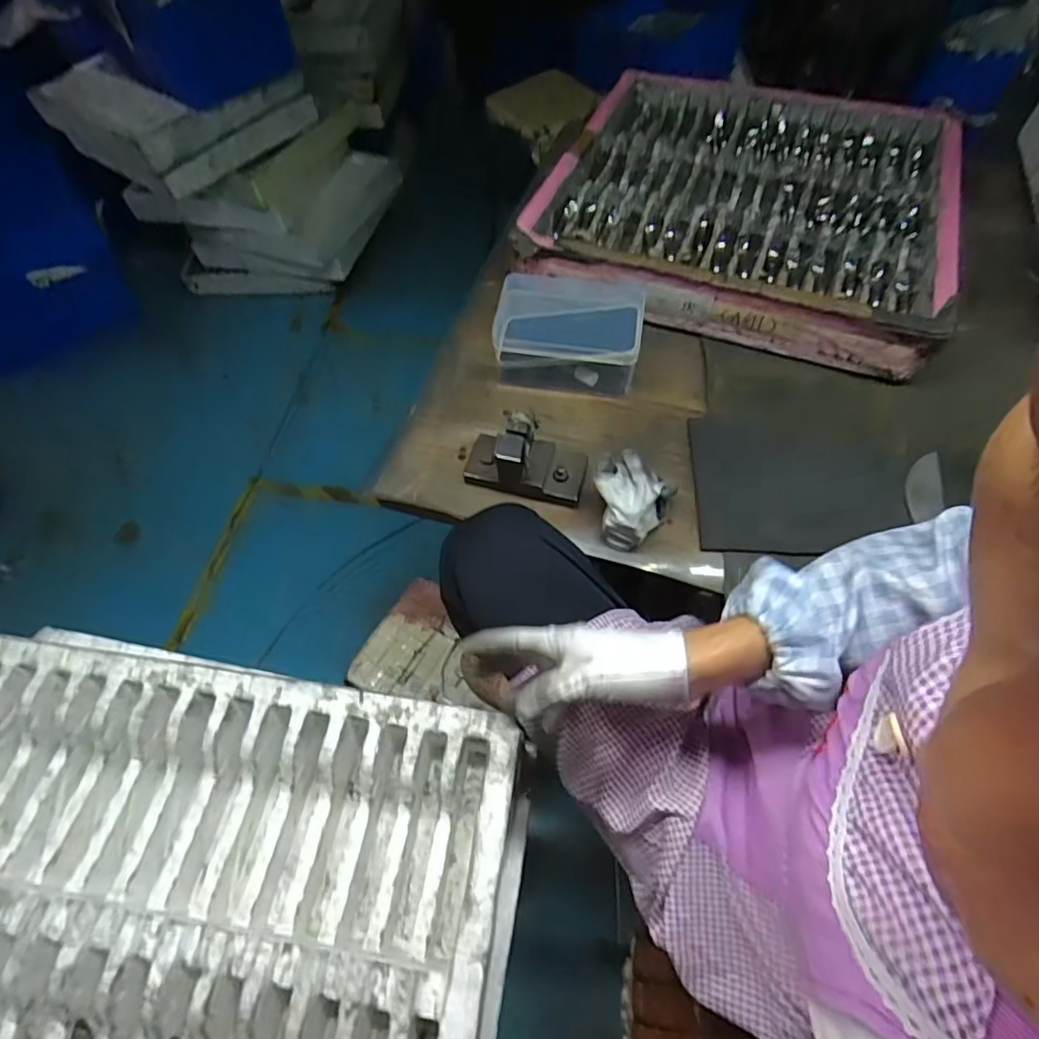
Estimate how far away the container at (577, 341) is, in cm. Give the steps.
Opposite edges: (491, 331), (642, 331)
Real span: about 19.4 cm
Span in the image = 642 - 491 = 151 px
Focal length: about 560 px
Distance from the camera = focal length * real span / span in the image = 560 * 19.4 / 151 = 71.9 cm
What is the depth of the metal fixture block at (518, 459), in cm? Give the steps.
Opposite edges: (474, 442), (587, 471)
Real span: about 12.8 cm
Span in the image = sqrt((587 - 474)^2 + (471 - 442)^2) = 117 px
Distance from the camera = focal length * real span / span in the image = 560 * 12.8 / 117 = 61.3 cm
